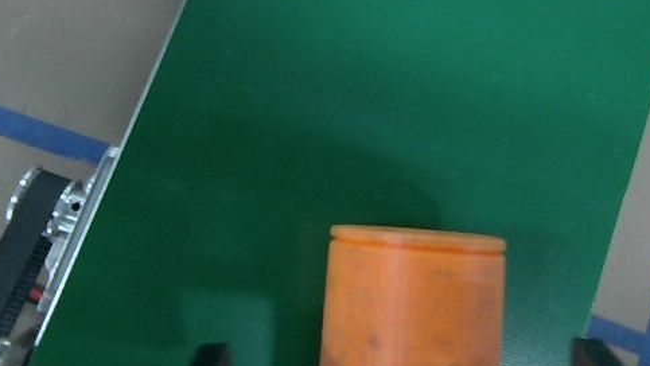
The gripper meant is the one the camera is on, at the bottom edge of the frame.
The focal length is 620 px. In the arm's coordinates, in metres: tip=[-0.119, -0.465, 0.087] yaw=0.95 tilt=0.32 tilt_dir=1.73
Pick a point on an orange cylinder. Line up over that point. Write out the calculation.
Orange cylinder: at (415, 296)
Where the gripper would land: (396, 362)
Gap right in the picture ≈ 0.002 m
Gap up in the picture ≈ 0.018 m
Picture right, in the arm's axes = (cos(yaw), sin(yaw)) = (cos(0.95), sin(0.95)) = (0.582, 0.813)
Picture up, in the arm's axes = (-sin(yaw), cos(yaw)) = (-0.813, 0.582)
Move = gap right * picture right + gap up * picture up = 0.002 * (0.582, 0.813) + 0.018 * (-0.813, 0.582) = (-0.013, 0.012) m
Target = tip + move = (-0.119, -0.465) + (-0.013, 0.012) = (-0.132, -0.453) m
Distance to move = sqrt((-0.013)^2 + 0.012^2) = 0.018 m
Lined up to begin with (within 0.02 m)? 0.018 < 0.02, so yes
